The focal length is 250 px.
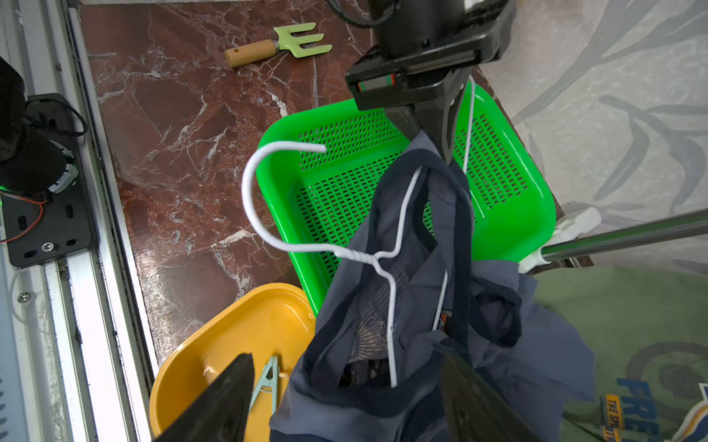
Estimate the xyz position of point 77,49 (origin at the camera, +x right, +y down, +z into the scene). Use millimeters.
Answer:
(-380, -229, 350)

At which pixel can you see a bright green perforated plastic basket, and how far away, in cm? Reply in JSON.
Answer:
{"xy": [537, 214], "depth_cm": 36.0}

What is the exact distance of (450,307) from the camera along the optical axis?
0.791ft

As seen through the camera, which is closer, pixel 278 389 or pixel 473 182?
pixel 278 389

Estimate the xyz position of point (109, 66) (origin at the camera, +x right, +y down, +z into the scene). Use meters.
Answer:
(-0.334, -0.207, 0.351)

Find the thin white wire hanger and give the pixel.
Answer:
(356, 255)

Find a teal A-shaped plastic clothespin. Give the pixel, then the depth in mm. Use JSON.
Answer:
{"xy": [268, 378], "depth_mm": 286}

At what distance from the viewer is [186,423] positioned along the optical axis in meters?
0.062

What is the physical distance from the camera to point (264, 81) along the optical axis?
40.7cm

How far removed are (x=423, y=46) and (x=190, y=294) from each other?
0.329 meters

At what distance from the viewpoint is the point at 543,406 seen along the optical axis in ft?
0.994

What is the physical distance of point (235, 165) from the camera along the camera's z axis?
355 millimetres

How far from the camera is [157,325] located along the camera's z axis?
281 mm

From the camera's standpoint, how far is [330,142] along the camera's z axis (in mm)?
343

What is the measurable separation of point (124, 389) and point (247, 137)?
31.5 centimetres

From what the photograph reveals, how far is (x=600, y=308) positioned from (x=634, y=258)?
186 millimetres

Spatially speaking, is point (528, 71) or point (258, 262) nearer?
point (258, 262)

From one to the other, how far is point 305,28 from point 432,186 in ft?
1.367

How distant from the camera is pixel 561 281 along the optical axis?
0.378 meters

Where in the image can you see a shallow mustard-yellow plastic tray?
(236,325)
